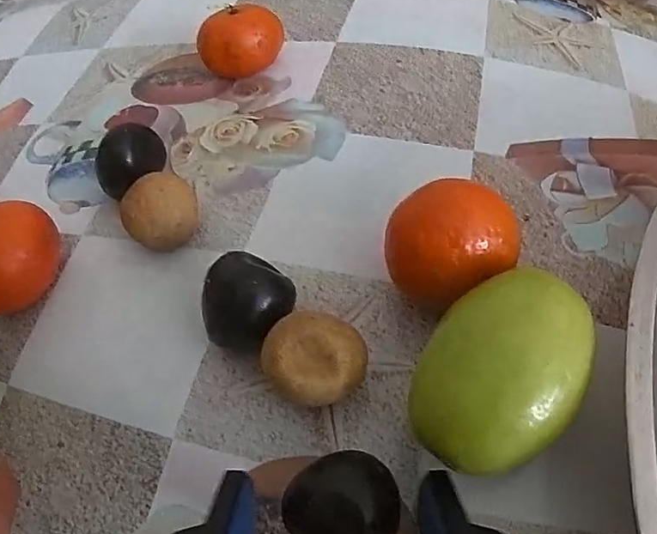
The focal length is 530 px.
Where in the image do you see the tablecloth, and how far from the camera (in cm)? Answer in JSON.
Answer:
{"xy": [403, 105], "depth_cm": 19.7}

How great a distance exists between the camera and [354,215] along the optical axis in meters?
0.169

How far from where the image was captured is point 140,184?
157mm

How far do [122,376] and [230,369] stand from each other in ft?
0.110

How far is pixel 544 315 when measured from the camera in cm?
10.5

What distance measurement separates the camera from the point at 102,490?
125 millimetres

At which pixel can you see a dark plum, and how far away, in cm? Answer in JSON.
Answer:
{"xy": [344, 506], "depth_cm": 10.3}

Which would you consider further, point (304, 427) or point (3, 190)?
point (3, 190)

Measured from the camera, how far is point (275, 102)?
0.676 ft

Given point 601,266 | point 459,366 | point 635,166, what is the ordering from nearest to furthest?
1. point 459,366
2. point 601,266
3. point 635,166

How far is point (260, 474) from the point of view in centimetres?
12.5

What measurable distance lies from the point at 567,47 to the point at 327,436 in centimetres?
20.5

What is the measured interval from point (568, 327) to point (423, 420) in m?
0.037

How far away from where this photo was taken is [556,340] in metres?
0.102

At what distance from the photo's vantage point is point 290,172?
0.182 m

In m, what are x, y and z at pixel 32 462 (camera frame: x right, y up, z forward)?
(-0.088, -0.054, 0.130)

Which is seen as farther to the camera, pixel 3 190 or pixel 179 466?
pixel 3 190

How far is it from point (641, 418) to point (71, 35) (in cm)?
32.9

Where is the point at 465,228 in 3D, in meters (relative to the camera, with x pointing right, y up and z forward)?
(0.033, 0.010, 0.124)
